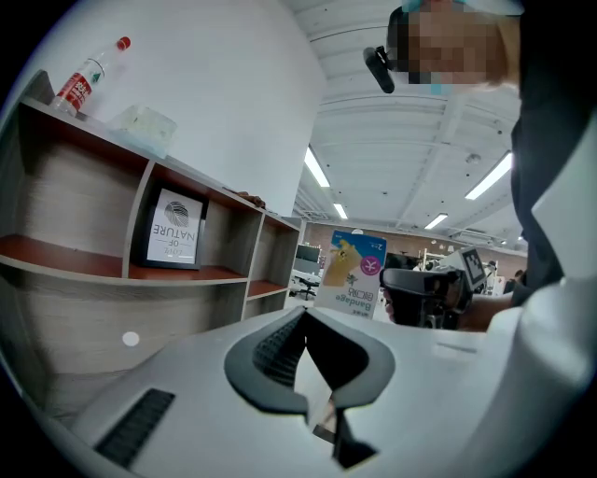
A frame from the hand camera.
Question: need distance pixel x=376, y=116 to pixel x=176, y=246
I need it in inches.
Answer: About 89.4 inches, straight-line.

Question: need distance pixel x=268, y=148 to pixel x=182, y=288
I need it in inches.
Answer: About 25.1 inches, straight-line.

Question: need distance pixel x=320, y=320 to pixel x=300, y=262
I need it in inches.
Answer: About 113.8 inches, straight-line.

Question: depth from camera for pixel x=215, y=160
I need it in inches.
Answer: Roughly 14.8 inches from the viewpoint.

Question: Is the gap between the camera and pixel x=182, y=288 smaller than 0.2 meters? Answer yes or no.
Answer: no

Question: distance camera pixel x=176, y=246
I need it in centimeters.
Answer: Pixel x=176, y=246 sits about 29.0 centimeters away.

